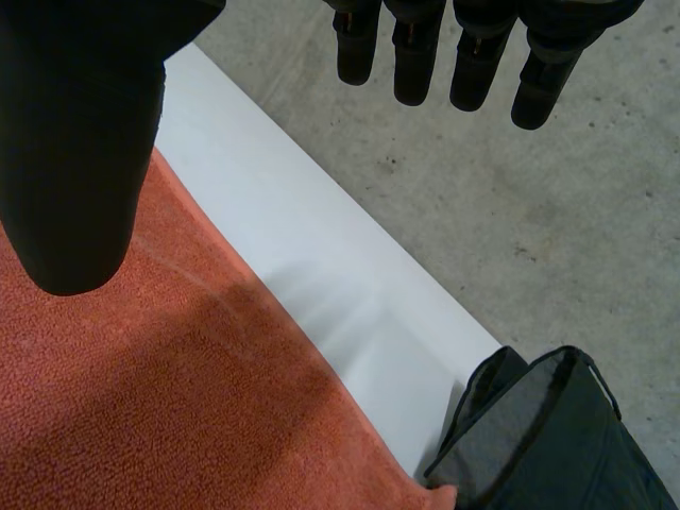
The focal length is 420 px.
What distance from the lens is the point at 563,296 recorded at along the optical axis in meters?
0.522

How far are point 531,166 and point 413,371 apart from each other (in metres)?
0.299

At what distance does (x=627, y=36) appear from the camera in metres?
0.432

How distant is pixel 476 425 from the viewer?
0.864ft

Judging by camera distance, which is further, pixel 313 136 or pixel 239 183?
pixel 313 136

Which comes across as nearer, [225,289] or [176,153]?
[225,289]

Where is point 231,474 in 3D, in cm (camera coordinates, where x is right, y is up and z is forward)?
(-4.7, -10.0, 18.6)

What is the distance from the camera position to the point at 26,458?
0.480ft

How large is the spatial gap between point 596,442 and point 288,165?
0.423 meters

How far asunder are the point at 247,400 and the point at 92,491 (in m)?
0.080

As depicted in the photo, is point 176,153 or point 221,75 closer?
point 176,153

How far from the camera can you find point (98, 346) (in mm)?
190

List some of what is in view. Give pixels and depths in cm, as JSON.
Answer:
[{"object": "fine grainy nap", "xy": [129, 404], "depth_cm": 18.0}, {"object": "dark grey garment", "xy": [542, 435], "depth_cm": 24.1}]

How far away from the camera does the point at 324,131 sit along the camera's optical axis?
59.8 centimetres

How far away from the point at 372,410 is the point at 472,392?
0.290 ft

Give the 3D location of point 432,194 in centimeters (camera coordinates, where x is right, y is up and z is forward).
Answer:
(12.9, 7.5, 55.7)

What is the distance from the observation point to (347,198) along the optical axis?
1.929 ft

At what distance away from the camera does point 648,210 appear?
1.520ft
